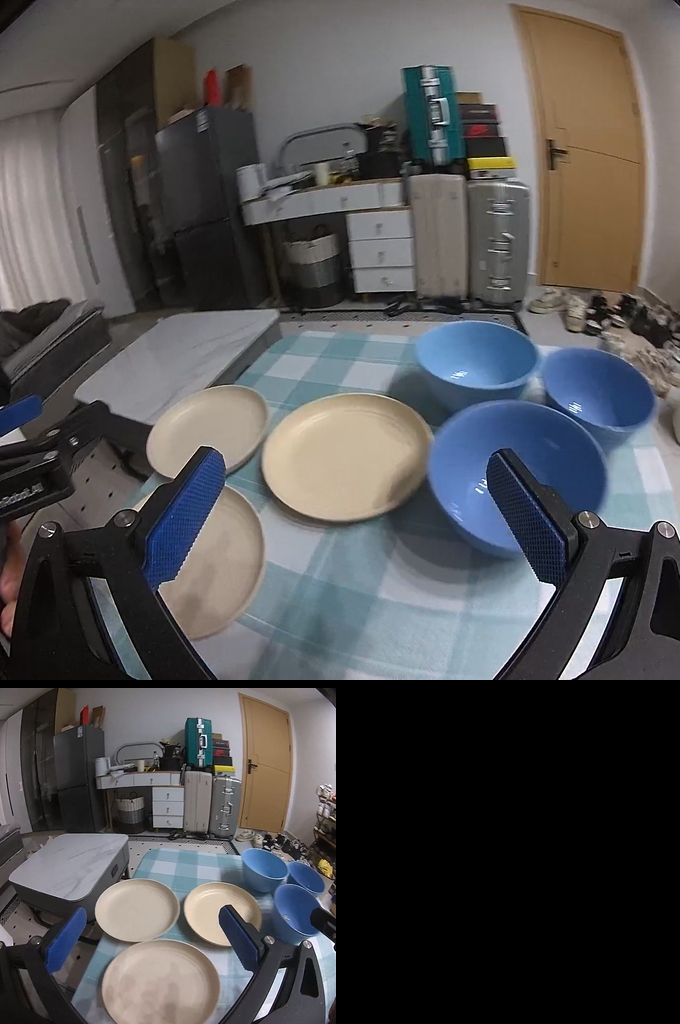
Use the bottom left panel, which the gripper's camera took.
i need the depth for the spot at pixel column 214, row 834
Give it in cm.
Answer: roughly 179.4 centimeters
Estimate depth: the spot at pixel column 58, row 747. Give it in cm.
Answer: roughly 123.9 centimeters
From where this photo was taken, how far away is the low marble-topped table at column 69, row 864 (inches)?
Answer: roughly 26.1 inches
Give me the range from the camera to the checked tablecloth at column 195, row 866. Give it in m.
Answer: roughly 0.533 meters
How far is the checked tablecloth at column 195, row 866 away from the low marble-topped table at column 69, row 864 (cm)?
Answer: roughly 58.5 centimeters
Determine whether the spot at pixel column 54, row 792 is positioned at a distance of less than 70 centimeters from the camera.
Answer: nope
